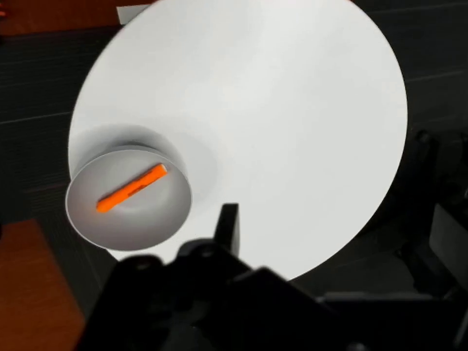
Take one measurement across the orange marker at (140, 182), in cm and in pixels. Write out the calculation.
Physical size ≈ 12.1 cm
Edges: (96, 210), (165, 167)
Apparent size = √((165 - 96)² + (210 - 167)²) = 81 px
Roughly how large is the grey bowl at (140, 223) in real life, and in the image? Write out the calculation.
Physical size ≈ 15.7 cm
Edges: (109, 152), (147, 247)
Apparent size = √((147 - 109)² + (247 - 152)²) = 102 px
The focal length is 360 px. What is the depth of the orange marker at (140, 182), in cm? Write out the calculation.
Depth = focal length · physical size / apparent size = 360 · 12.1 / 81 = 53.8 cm
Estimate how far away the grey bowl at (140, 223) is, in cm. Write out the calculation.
Depth = focal length · physical size / apparent size = 360 · 15.7 / 102 = 55.4 cm
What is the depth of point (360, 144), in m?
0.685
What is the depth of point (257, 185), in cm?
65.2
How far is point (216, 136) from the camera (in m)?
0.583
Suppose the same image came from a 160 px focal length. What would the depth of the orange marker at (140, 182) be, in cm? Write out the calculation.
Depth = focal length · physical size / apparent size = 160 · 12.1 / 81 = 23.9 cm
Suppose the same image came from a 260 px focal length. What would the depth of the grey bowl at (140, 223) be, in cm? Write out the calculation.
Depth = focal length · physical size / apparent size = 260 · 15.7 / 102 = 40.0 cm
